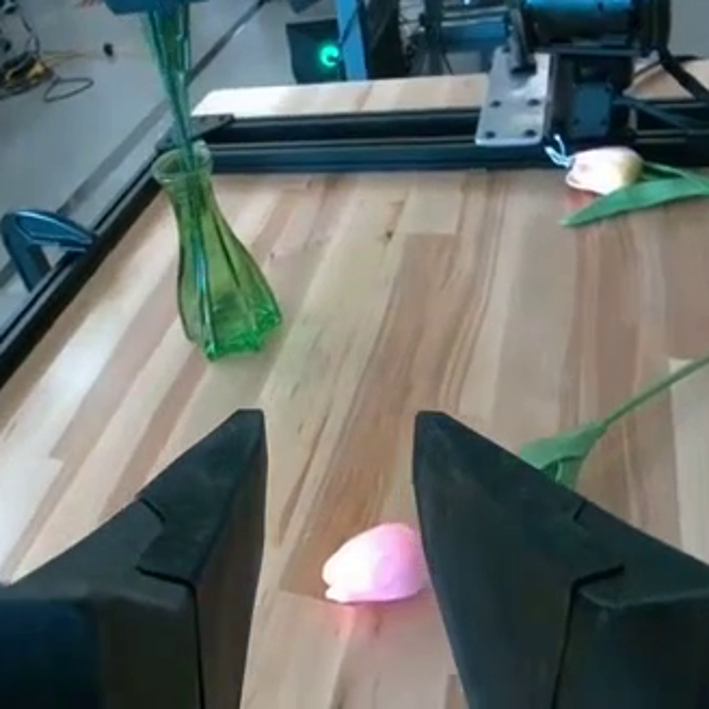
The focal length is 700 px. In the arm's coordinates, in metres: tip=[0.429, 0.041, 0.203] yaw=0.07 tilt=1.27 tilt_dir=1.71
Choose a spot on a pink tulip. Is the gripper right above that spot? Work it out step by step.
Pink tulip: at (375, 565)
Spot straight below the gripper: below the picture
Gap right in the picture ≈ -0.012 m
Gap up in the picture ≈ 0.100 m
Picture right, in the arm's axes = (cos(yaw), sin(yaw)) = (cos(0.07), sin(0.07)) = (0.998, 0.070)
Picture up, in the arm's axes = (-sin(yaw), cos(yaw)) = (-0.070, 0.998)
Move = gap right * picture right + gap up * picture up = -0.012 * (0.998, 0.070) + 0.100 * (-0.070, 0.998) = (-0.019, 0.099) m
Target = tip + move = (0.429, 0.041) + (-0.019, 0.099) = (0.410, 0.140) m
Length of the move = sqrt((-0.019)^2 + 0.099^2) = 0.101 m
Lined up (within 0.02 m)? 0.101 >= 0.02, so no
